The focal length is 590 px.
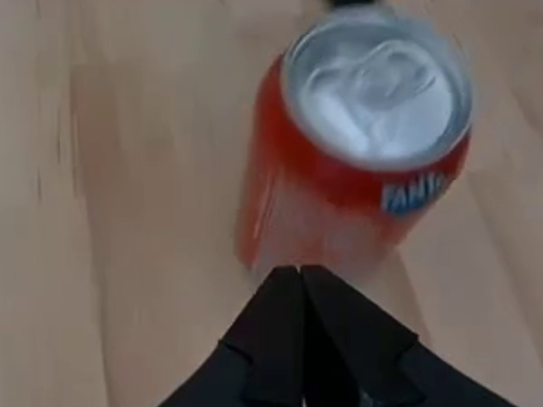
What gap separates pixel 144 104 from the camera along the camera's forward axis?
0.297 meters

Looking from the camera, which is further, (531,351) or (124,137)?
(124,137)

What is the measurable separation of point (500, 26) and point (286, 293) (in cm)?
31.1

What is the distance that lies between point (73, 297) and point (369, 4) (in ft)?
0.554

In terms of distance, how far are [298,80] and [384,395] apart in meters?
0.118

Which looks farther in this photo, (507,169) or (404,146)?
(507,169)

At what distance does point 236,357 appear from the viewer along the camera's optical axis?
0.070 m

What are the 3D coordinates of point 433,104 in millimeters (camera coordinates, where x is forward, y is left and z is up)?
(167, -45, 28)

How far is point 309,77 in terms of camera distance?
0.552ft

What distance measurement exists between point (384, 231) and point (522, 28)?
0.748 feet

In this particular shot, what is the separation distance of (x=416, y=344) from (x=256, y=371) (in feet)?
0.071

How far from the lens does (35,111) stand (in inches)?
11.34

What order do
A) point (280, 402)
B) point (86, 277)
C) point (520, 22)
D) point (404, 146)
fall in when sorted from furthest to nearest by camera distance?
point (520, 22), point (86, 277), point (404, 146), point (280, 402)

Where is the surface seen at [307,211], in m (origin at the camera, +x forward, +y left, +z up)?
(0.182, -0.011, -0.002)

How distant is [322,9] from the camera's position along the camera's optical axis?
33.8 centimetres

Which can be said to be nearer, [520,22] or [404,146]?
[404,146]

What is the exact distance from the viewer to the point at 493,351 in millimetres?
264

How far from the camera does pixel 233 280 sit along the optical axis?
0.865 ft

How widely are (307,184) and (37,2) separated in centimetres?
22.9

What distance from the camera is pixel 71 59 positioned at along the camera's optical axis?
304 millimetres

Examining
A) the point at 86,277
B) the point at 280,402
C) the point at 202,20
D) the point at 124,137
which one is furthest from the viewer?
the point at 202,20

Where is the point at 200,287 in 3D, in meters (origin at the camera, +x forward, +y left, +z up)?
(0.261, 0.032, -0.037)

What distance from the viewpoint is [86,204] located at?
0.887 ft
